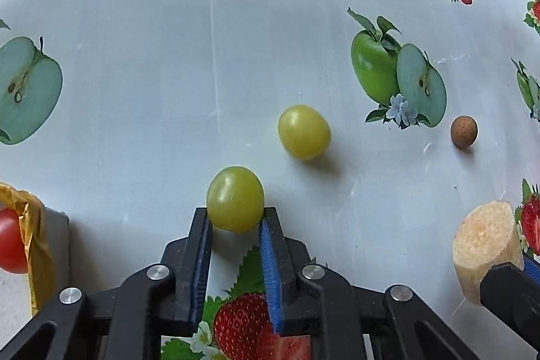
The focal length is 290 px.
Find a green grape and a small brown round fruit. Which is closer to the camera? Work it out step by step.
Green grape: pixel (234, 199), depth ≈ 10.9 cm
Small brown round fruit: pixel (463, 131), depth ≈ 15.2 cm
Compare the depths: 10.9 < 15.2
Closer to the camera: green grape
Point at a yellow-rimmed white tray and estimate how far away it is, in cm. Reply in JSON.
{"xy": [33, 237], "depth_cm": 8.0}
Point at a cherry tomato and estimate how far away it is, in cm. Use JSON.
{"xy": [6, 240], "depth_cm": 8.2}
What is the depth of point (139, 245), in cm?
11.9
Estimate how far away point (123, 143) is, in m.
0.129
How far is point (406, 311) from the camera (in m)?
0.056
